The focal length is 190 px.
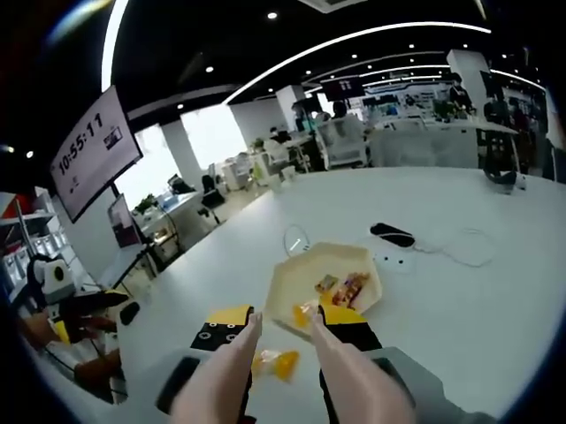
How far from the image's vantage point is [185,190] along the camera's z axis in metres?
3.925

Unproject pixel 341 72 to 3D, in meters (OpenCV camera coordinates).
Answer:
(1.842, -4.911, 4.649)

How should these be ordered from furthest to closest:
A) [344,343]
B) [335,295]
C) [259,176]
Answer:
[259,176], [335,295], [344,343]

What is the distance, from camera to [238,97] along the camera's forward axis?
16.121 ft

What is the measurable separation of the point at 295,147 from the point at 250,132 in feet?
8.658

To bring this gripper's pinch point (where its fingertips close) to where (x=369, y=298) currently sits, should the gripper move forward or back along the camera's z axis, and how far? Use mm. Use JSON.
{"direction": "forward", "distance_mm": 132}

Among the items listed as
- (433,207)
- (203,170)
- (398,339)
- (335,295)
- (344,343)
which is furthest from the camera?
(203,170)

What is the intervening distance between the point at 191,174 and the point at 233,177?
1.210 meters

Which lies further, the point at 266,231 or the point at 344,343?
the point at 266,231

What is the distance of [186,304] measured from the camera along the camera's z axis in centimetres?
40.3

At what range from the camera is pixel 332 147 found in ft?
6.599

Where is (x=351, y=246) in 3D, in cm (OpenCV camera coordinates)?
(13.1, 5.4, 36.2)

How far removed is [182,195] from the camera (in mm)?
2513

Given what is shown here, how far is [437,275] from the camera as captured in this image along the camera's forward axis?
0.804ft

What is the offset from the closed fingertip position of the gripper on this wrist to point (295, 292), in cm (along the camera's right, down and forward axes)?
(0.6, 8.6, 21.4)

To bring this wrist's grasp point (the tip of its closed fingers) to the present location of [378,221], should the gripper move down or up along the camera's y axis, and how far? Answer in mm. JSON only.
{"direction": "up", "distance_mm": 50}

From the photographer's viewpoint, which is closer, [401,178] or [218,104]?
[401,178]

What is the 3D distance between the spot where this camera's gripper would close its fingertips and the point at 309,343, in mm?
180

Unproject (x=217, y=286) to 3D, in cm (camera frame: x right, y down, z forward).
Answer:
(-17.5, 17.2, 43.4)

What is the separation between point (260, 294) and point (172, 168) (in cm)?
485.6

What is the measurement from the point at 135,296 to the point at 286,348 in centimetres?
63.2

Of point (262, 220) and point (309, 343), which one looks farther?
point (262, 220)

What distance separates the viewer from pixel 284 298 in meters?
0.338

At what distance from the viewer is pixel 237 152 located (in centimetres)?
531.0

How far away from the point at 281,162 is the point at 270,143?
0.429 meters

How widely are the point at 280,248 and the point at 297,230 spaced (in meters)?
0.084

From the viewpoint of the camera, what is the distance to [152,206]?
7.123ft
